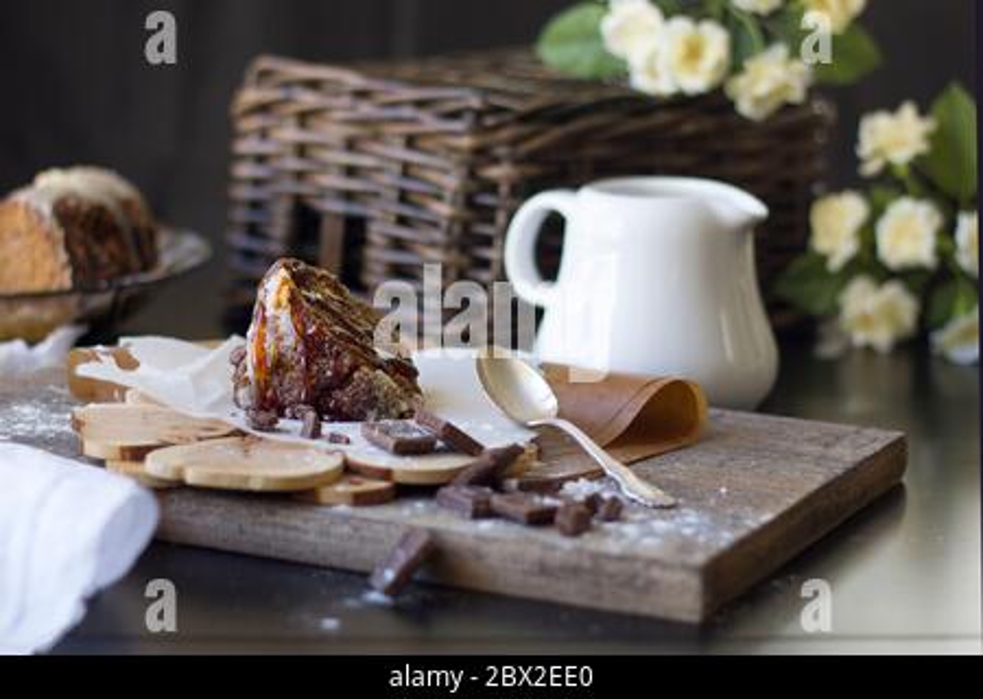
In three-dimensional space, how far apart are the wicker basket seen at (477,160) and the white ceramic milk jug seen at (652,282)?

That's roughly 0.19 m.

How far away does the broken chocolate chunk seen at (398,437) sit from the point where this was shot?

Looks like 1.44 m.

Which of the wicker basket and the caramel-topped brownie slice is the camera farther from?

The wicker basket is more distant.

